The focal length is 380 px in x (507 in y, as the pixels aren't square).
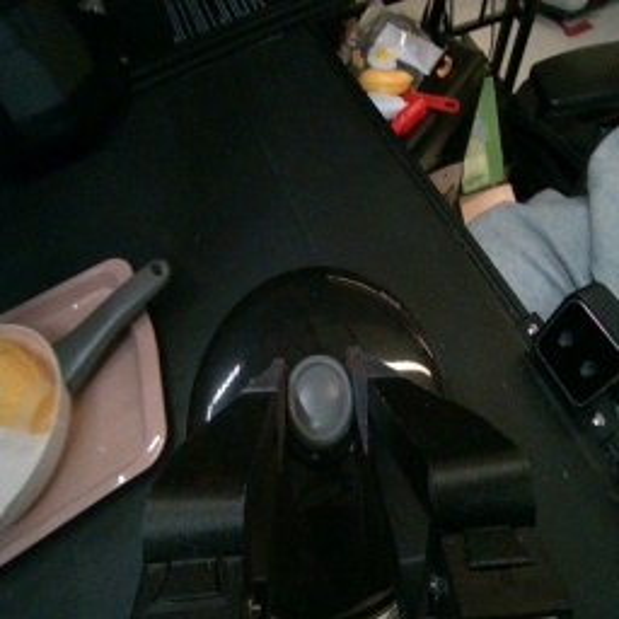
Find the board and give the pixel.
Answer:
[122,431]

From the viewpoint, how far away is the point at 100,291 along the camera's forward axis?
0.337 m

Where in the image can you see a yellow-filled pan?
(56, 388)

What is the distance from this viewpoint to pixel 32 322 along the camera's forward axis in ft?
1.068

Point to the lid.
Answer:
[315,388]
